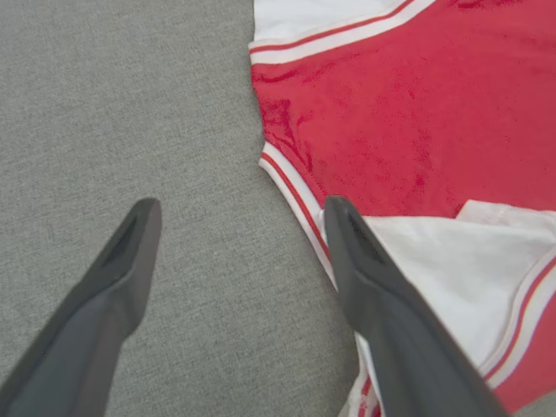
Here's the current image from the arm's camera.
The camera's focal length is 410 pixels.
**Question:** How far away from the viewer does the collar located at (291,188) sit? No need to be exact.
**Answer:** Roughly 23 centimetres from the viewpoint.

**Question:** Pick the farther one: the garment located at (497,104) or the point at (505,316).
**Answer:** The more distant is the garment located at (497,104).

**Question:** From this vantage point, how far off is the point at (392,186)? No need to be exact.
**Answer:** Looks like 24 centimetres.

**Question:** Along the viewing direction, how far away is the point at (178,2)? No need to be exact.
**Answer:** The depth is 27 centimetres.

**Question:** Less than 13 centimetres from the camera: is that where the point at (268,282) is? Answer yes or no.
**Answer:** no

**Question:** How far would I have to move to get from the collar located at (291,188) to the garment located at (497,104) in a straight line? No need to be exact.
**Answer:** Around 14 centimetres, point to point.

